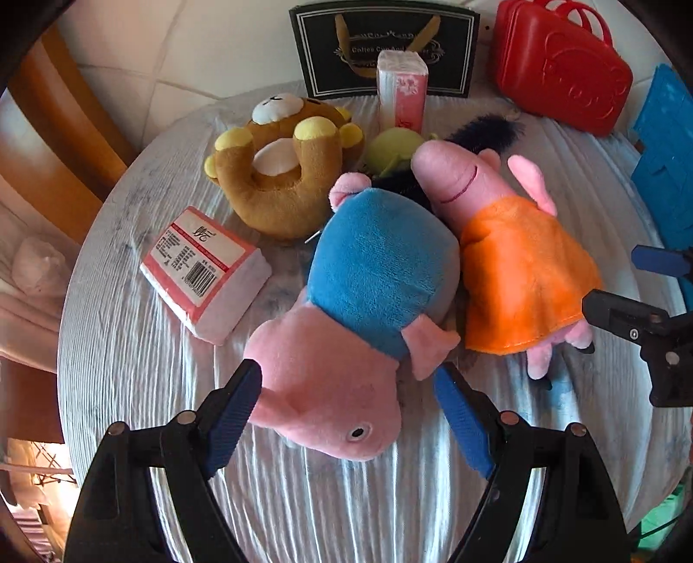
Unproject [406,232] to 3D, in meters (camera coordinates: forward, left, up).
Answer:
(0.138, -0.033, 0.032)

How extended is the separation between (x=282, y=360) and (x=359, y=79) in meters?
0.40

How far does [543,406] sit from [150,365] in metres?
0.38

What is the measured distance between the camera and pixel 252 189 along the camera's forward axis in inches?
6.80

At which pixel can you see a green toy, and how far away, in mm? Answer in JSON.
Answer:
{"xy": [392, 150], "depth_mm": 218}

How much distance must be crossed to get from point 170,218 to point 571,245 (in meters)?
0.41

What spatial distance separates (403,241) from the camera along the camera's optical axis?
137 millimetres

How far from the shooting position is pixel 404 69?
0.592ft

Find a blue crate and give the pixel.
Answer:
(667,156)

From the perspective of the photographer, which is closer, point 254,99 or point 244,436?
point 244,436

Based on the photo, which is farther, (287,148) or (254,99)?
(254,99)

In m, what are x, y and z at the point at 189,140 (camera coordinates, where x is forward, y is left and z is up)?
(0.349, 0.271, 0.264)

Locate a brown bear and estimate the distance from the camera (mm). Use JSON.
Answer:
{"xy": [277, 169], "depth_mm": 173}

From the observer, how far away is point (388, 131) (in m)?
0.22

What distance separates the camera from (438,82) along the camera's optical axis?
1.007 ft

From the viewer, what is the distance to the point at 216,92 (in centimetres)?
37.2

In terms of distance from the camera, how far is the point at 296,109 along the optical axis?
18.5cm

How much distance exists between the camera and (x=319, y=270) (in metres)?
0.15

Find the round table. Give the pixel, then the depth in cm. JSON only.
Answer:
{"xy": [130, 390], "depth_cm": 20.7}

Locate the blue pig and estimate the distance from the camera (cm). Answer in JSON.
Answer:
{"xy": [377, 277], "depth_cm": 13.7}

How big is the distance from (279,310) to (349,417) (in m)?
0.12

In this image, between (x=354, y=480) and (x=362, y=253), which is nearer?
(x=362, y=253)

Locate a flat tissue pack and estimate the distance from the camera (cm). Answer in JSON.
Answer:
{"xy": [204, 271], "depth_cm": 18.8}
